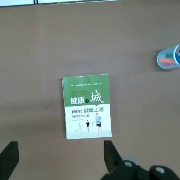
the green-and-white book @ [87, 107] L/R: Right.
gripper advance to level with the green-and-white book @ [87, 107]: 39.6 centimeters.
